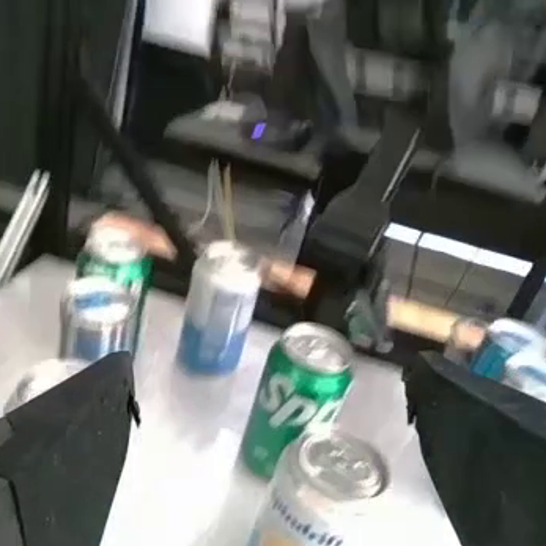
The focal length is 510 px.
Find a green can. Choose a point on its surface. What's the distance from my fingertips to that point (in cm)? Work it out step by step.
Where the fingertips would meet: at (278, 372), depth: about 10.9 cm
Green can: at (291, 392), depth: about 36.4 cm
Forward = object depth - fingertip depth = 36.4 - 10.9 = 25.5 cm
Right of the fingertips: about 3.5 cm
Down from the fingertips: about 5.7 cm
Straight-line distance = sqrt(forward^2 + right^2 + down^2) = sqrt(25.5^2 + 3.5^2 + 5.7^2) = 26.4 cm
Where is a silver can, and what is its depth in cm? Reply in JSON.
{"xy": [320, 488], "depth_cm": 26.8}
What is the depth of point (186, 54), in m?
2.78
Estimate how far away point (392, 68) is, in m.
0.27
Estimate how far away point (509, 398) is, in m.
0.08
